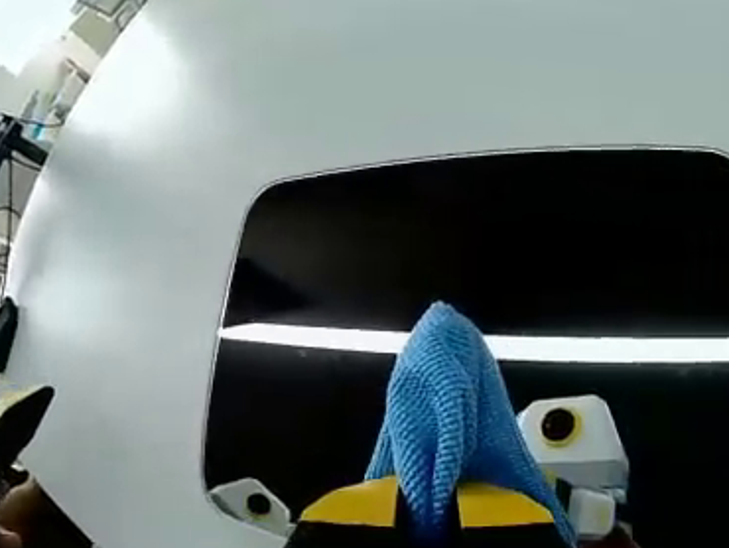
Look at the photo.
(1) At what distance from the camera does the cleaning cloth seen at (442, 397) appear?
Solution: ~9.7 cm
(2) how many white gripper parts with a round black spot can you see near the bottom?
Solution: two of them
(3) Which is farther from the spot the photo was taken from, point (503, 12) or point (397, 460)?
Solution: point (503, 12)
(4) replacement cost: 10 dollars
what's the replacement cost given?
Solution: the replacement cost is 10 dollars.
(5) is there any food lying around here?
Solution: no, there's no food to be seen.
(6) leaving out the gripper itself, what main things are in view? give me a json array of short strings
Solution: ["blue cloth", "glossy black panel", "pale grey surface"]
